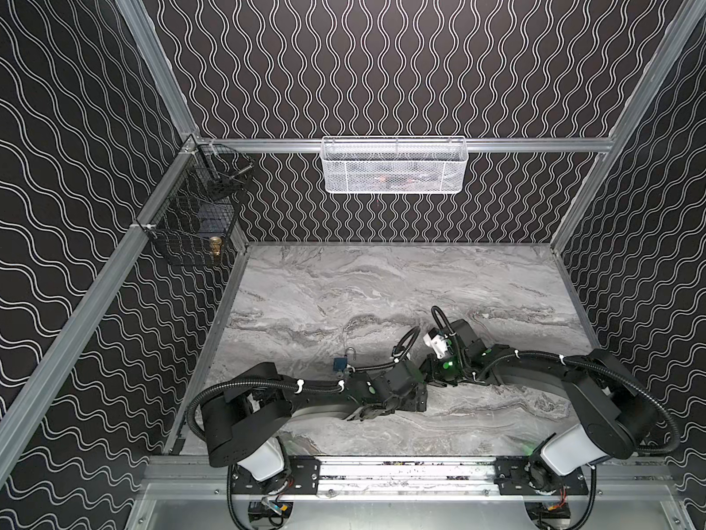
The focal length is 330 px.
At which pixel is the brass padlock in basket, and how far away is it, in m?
(215, 241), 0.826 m
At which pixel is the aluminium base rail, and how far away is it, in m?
(338, 479), 0.768 m
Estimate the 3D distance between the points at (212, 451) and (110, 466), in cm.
41.8
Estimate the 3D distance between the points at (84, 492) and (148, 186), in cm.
63.0
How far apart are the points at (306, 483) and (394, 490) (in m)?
0.200
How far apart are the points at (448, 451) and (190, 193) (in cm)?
98.5
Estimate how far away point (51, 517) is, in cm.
54.2
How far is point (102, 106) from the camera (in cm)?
64.1
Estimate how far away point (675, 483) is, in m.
0.753
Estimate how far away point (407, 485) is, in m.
0.749
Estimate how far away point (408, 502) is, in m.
0.733
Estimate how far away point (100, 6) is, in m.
0.635
